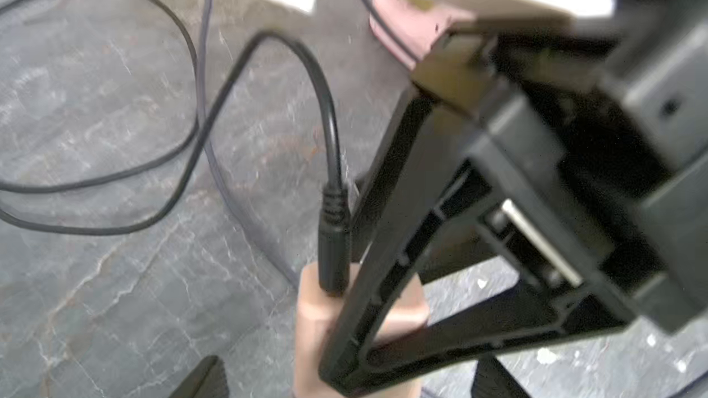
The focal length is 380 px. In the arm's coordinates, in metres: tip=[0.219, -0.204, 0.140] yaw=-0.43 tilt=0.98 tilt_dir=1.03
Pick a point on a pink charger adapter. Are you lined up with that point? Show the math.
Pink charger adapter: pixel (309, 356)
Where the gripper would land, going straight down: (337, 376)
Error right in the picture ~ -0.008 m
Error up in the picture ~ 0.005 m
Picture right, in the arm's axes = (cos(yaw), sin(yaw)) = (cos(-0.43), sin(-0.43)) = (0.909, -0.417)
Picture up, in the arm's axes = (-sin(yaw), cos(yaw)) = (0.417, 0.909)
Move = error right * picture right + error up * picture up = -0.008 * (0.909, -0.417) + 0.005 * (0.417, 0.909) = (-0.005, 0.008) m
Target = tip + move = (0.219, -0.204) + (-0.005, 0.008) = (0.214, -0.196) m
Length of the move = sqrt((-0.005)**2 + 0.008**2) = 0.009 m
Lined up (within 0.02 m)? 0.009 < 0.02, so yes
